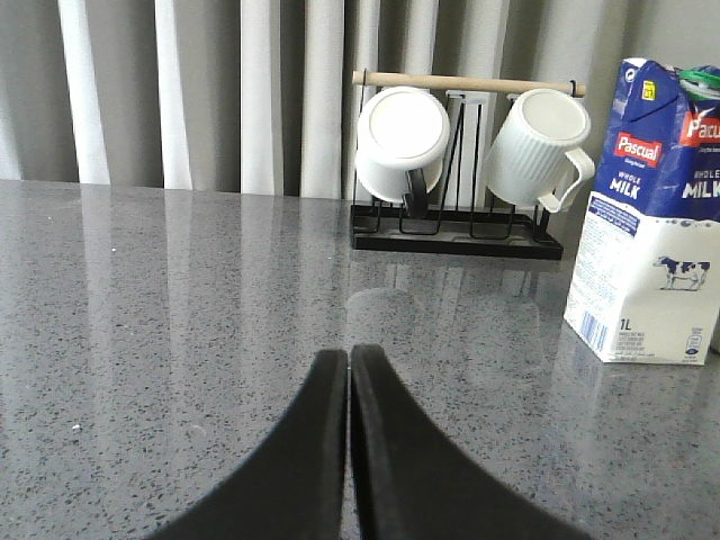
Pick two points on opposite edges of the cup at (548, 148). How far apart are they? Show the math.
Real span: about 11.6 cm
Edges: (519, 205), (574, 99)
Span in the image = sqrt((574 - 519)^2 + (205 - 99)^2) = 119 px
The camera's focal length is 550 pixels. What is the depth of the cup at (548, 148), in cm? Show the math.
Distance from the camera = focal length * real span / span in the image = 550 * 11.6 / 119 = 53.6 cm
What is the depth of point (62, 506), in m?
0.249
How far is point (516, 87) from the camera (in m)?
0.584
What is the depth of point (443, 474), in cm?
6.9
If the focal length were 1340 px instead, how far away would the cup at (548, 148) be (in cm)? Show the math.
Distance from the camera = focal length * real span / span in the image = 1340 * 11.6 / 119 = 130.6 cm
